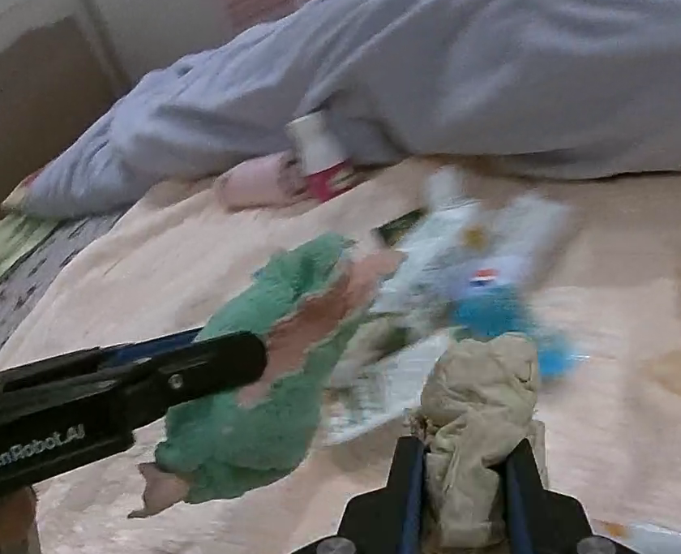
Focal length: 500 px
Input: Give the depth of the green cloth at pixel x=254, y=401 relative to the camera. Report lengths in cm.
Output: 16.8 cm
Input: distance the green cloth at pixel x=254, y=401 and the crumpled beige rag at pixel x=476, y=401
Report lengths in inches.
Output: 3.4 in
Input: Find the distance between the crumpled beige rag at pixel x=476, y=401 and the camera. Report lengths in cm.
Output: 10.8 cm
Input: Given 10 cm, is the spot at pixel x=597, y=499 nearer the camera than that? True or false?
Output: false
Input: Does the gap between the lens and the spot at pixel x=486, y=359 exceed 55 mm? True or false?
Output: true
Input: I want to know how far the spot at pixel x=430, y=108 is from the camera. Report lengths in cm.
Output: 42.8 cm
